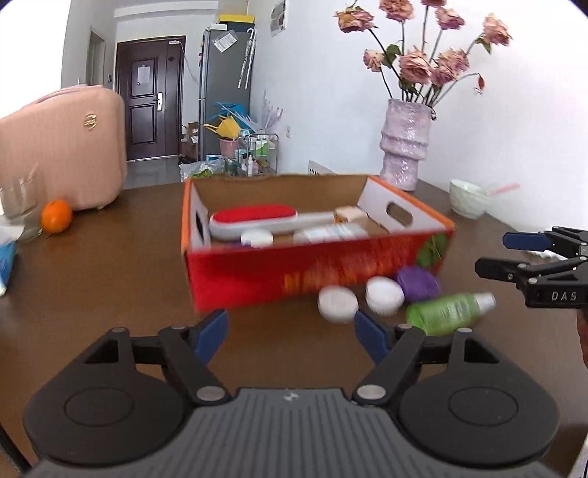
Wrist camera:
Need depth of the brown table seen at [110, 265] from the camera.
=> Measured from the camera, the brown table seen at [110, 265] is 29.9 centimeters away.
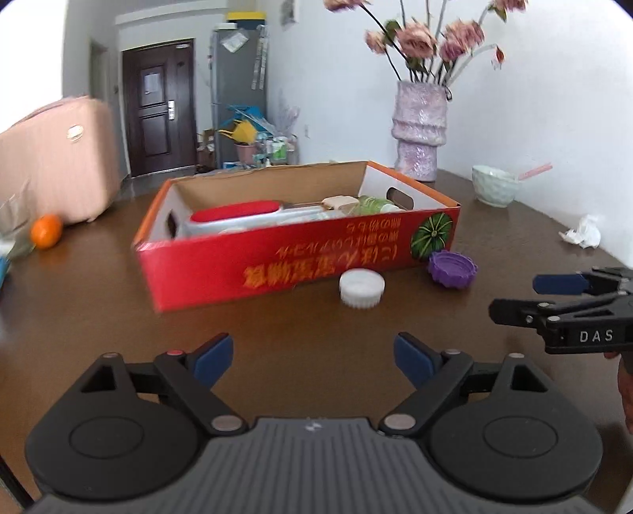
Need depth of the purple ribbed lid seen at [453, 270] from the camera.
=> Measured from the camera, the purple ribbed lid seen at [453, 270] is 27.7 centimeters away.
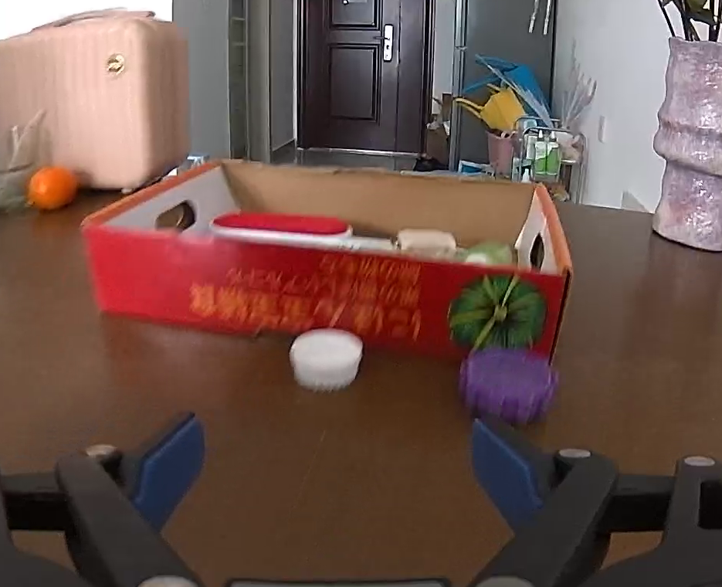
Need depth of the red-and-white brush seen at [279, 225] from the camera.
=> Measured from the camera, the red-and-white brush seen at [279, 225] is 50.8 centimeters away.
